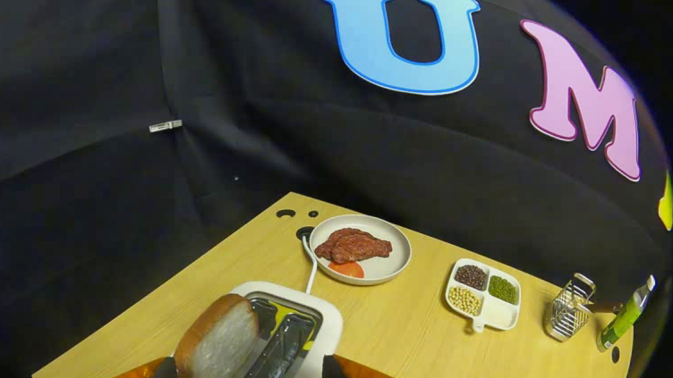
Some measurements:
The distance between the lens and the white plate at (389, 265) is 0.55 m.
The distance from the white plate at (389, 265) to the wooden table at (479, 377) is 0.30 m.
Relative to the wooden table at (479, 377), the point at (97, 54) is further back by 0.17 m.
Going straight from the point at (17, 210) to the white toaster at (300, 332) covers 0.70 m.
